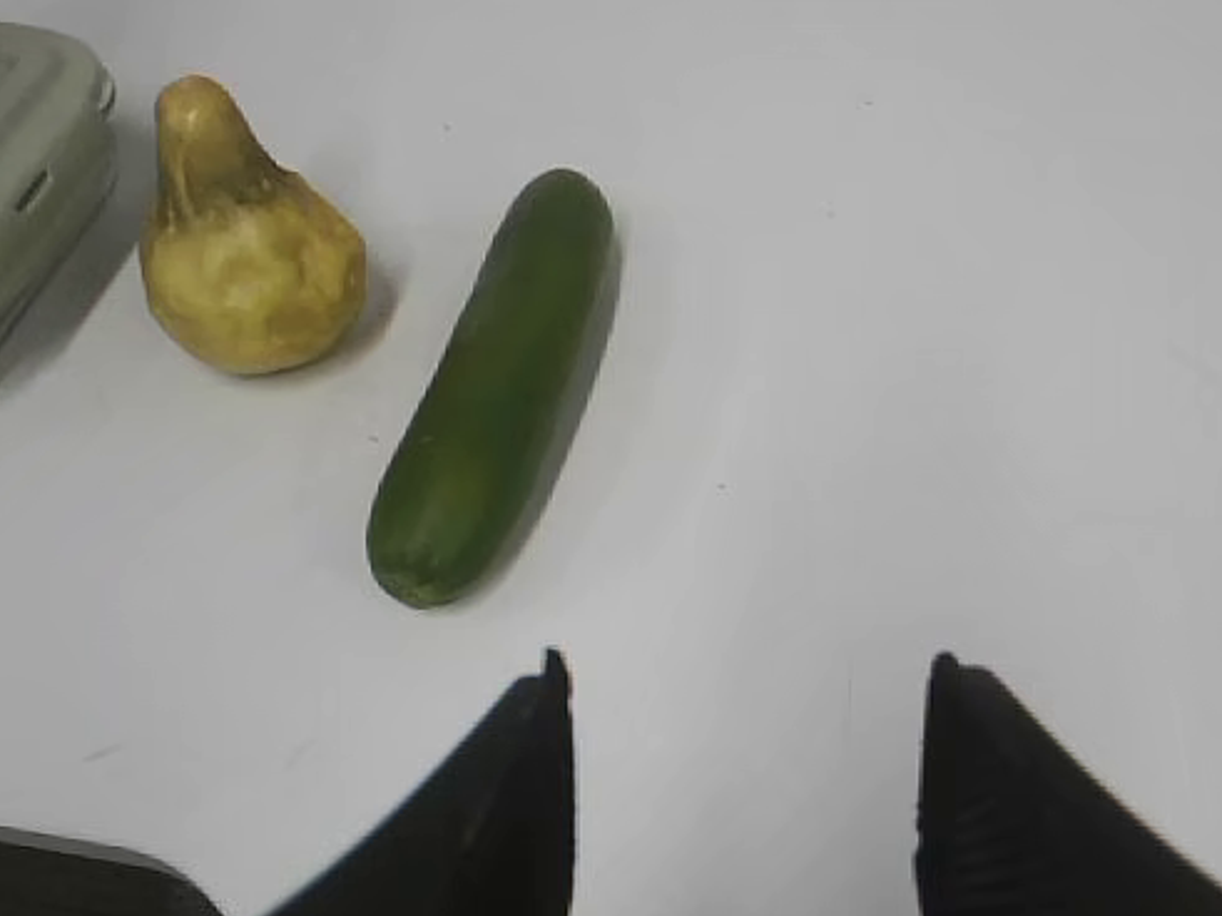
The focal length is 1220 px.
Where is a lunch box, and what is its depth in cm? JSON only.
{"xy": [16, 153], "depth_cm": 37.6}
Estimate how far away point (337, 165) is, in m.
0.471
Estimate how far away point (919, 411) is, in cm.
42.6
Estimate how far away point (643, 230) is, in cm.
46.6
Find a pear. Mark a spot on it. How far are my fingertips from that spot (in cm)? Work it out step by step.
Where the fingertips would meet: pixel (750, 750), depth ~ 12.1 cm
Pear: pixel (247, 252), depth ~ 36.7 cm
Forward = object depth - fingertip depth = 36.7 - 12.1 = 24.6 cm
Right of the fingertips ~ -15.3 cm
Down from the fingertips ~ -9.8 cm
Straight-line distance = sqrt(forward**2 + right**2 + down**2) = sqrt(24.6**2 + (-15.3)**2 + (-9.8)**2) = 30.6 cm
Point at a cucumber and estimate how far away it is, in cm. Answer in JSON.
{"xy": [489, 389], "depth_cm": 36.5}
